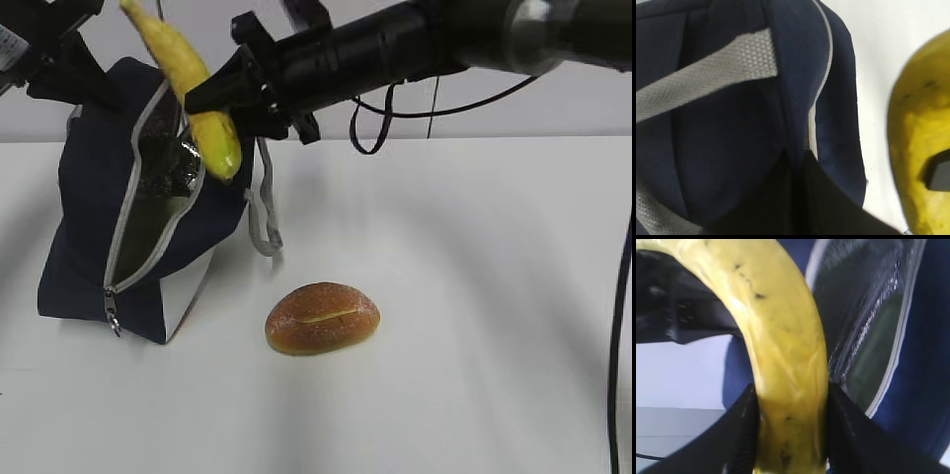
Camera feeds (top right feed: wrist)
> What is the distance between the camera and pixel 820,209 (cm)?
Approximately 6.8 cm.
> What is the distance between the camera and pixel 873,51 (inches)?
Around 18.3 in.
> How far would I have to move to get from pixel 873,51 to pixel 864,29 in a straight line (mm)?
That's roughly 46 mm.
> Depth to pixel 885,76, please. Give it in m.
Its depth is about 0.484 m.
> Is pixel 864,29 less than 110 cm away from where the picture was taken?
Yes
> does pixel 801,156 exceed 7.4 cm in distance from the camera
Yes
